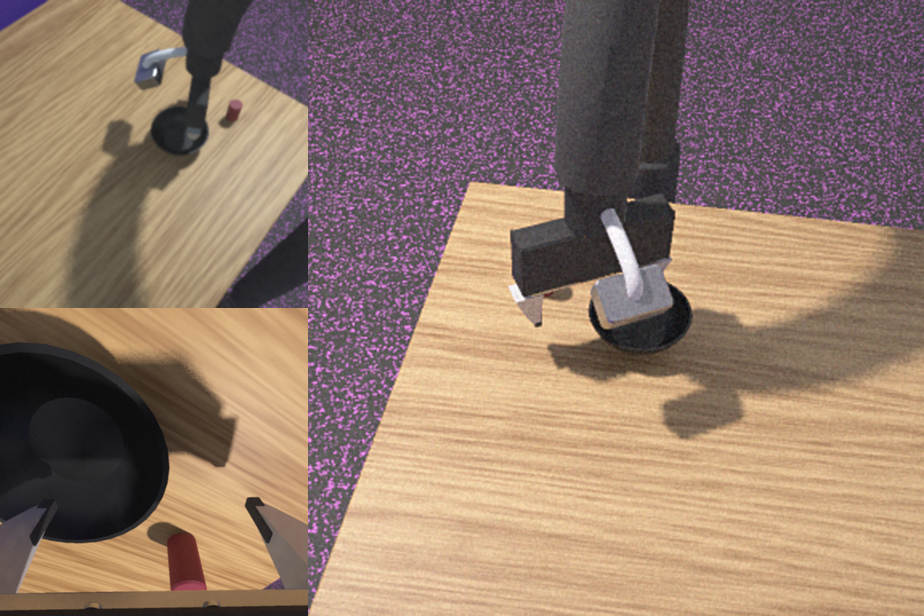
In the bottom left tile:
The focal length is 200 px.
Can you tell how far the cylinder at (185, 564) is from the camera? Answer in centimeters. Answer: 14.3 centimeters
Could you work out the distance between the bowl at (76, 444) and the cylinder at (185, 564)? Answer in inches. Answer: 4.3 inches
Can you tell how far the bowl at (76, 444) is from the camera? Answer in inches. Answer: 4.8 inches
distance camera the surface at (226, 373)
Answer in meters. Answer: 0.106 meters
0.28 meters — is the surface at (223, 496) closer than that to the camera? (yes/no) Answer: yes
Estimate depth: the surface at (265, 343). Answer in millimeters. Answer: 99 millimeters
